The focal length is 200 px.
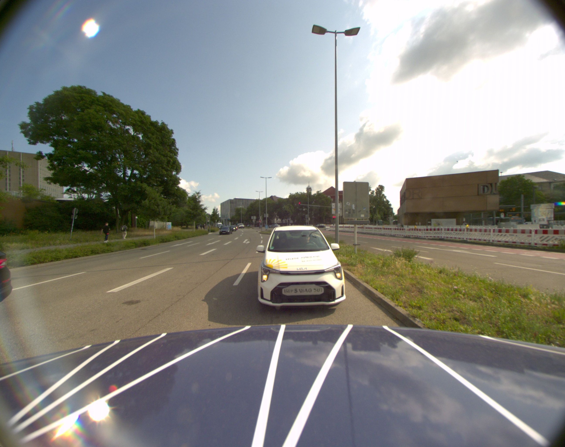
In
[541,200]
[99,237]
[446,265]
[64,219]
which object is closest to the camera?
[446,265]

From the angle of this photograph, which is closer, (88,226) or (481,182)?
(481,182)

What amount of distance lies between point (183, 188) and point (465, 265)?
35.3 metres

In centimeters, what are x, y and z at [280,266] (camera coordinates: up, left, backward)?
(-74, 5, -360)

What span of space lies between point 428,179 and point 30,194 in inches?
3039

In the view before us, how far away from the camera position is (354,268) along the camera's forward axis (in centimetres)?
645

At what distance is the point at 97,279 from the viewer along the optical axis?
6.81m

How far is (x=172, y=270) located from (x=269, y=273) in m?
6.16

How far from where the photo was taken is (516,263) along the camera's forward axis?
7773 mm

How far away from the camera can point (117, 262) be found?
1018 centimetres

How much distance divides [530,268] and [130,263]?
16.4 metres

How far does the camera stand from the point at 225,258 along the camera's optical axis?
10.1 m

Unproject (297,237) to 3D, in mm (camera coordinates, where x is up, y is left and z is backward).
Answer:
(-276, -316, -4567)

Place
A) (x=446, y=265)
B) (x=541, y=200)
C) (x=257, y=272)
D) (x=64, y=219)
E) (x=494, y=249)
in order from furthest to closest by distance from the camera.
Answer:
(x=541, y=200) → (x=64, y=219) → (x=494, y=249) → (x=446, y=265) → (x=257, y=272)

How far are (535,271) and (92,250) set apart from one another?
20.1 metres

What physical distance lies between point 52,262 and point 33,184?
59710mm

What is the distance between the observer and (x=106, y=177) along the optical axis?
2244cm

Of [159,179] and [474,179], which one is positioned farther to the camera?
[159,179]

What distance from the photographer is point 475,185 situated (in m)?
23.9

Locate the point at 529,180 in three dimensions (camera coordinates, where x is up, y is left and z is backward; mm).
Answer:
(17297, -93576, -75558)

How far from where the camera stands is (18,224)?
22.6 metres

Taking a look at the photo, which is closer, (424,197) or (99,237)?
(99,237)

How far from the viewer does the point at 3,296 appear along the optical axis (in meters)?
3.53
